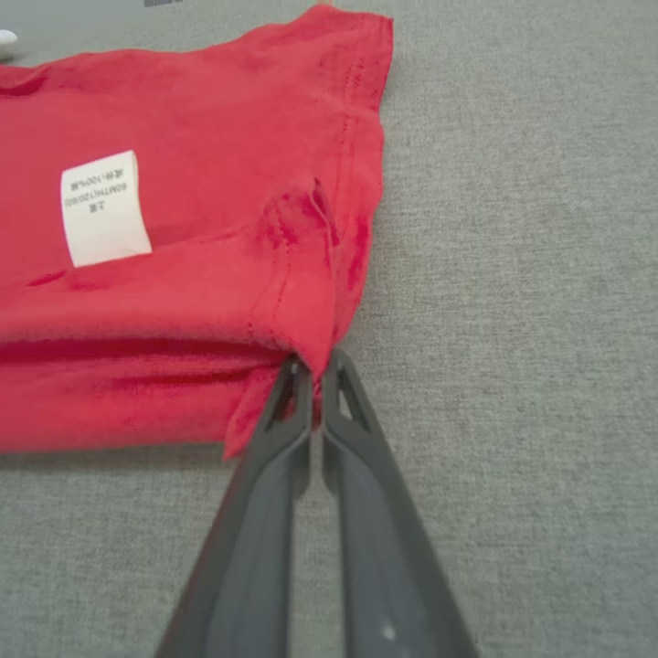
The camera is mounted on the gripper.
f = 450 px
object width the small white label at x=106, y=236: 2.5 cm.
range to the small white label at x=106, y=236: 14.2 cm.
